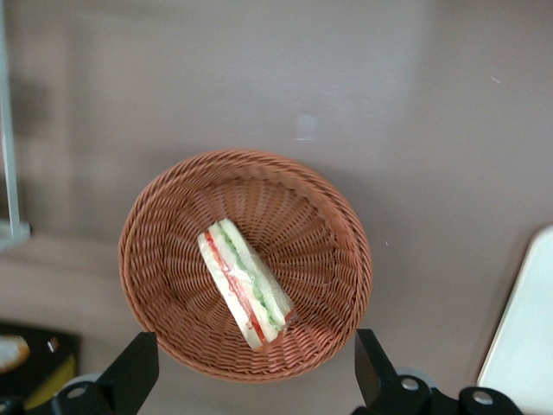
If the arm's fingers were set just wide enough for the basket located at (298, 222), would they be too wide for the sandwich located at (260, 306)?
yes
If both were moved onto an empty tray, which would take up more of its surface, the sandwich or the basket located at (298, 222)?
the basket
